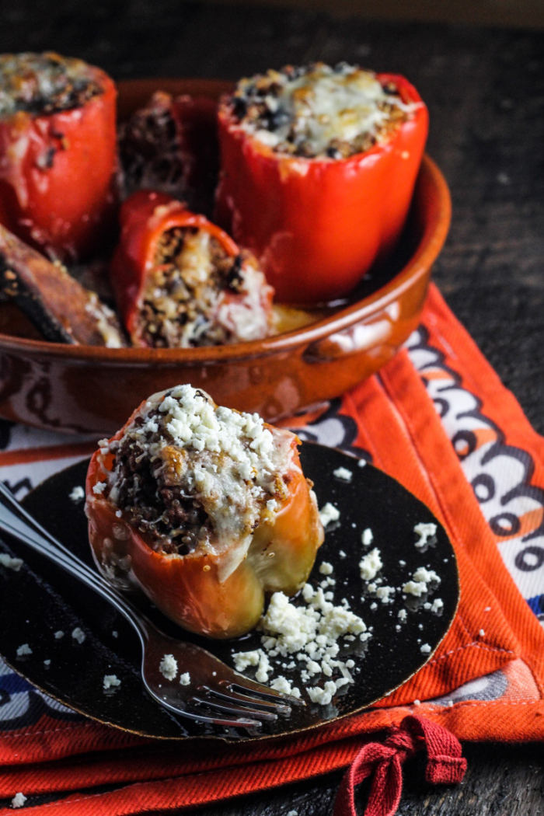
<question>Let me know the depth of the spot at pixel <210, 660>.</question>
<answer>48 centimetres, roughly.</answer>
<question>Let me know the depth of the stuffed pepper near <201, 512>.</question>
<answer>48 centimetres, roughly.</answer>
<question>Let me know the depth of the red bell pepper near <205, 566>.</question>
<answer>47 centimetres, roughly.</answer>
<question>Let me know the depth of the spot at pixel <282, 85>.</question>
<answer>68 centimetres, roughly.</answer>
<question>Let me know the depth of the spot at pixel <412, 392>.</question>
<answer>65 centimetres, roughly.</answer>
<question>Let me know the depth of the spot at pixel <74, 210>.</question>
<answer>69 centimetres, roughly.</answer>
